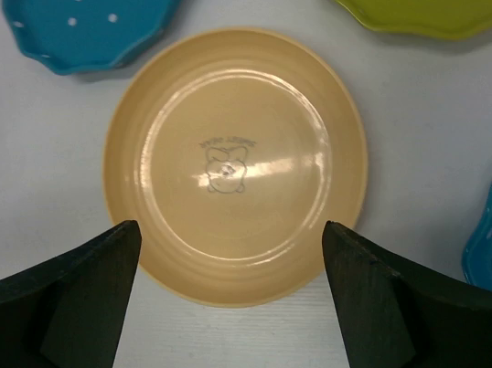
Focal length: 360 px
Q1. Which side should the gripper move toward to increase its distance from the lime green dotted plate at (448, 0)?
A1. left

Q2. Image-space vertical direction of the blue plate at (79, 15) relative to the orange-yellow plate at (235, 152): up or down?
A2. up

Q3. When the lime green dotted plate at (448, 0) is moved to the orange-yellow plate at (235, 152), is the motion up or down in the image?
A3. down

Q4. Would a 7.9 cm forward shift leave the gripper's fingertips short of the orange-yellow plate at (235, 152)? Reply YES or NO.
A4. YES

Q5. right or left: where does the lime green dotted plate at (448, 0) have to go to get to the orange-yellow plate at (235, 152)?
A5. left

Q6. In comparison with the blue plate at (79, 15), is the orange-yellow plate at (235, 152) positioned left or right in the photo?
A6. right

